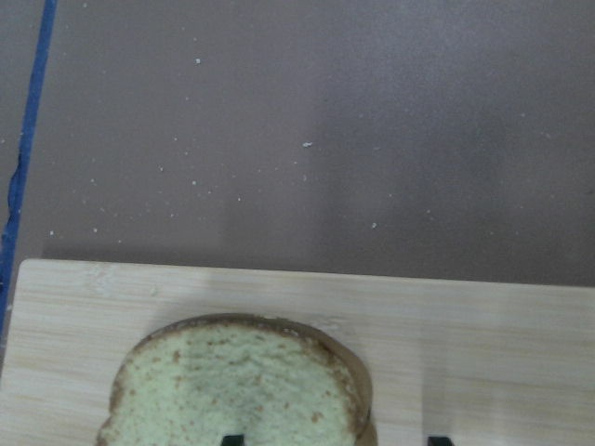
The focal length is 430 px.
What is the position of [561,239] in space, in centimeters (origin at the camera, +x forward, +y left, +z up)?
(17.2, -10.6, -0.7)

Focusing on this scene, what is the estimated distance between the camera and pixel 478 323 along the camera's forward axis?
16.1 cm

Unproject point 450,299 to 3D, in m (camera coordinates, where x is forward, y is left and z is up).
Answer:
(0.165, -0.059, -0.030)

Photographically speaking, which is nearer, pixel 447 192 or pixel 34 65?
pixel 447 192

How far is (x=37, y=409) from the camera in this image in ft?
0.663

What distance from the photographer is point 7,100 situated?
263mm

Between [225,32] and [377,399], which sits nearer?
[377,399]

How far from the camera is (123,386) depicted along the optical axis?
0.561ft

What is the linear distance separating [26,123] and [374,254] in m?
0.219

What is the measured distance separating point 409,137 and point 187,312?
0.128 meters

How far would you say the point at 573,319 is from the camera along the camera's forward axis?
0.153 m

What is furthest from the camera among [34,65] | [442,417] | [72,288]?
[34,65]

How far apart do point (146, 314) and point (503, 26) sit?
20.9cm

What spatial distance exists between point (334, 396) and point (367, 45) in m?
0.159

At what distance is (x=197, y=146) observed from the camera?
22.3cm

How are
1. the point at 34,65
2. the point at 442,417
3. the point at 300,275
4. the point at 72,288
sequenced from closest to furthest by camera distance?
the point at 442,417, the point at 300,275, the point at 72,288, the point at 34,65

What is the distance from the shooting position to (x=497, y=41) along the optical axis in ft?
0.634

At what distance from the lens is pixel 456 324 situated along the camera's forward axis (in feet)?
0.535

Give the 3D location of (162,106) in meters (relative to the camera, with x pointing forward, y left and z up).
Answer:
(0.233, 0.074, 0.063)

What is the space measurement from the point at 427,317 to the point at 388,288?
18mm

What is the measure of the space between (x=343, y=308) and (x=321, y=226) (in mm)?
42

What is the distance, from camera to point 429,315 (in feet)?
0.545

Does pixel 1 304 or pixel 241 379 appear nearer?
pixel 241 379
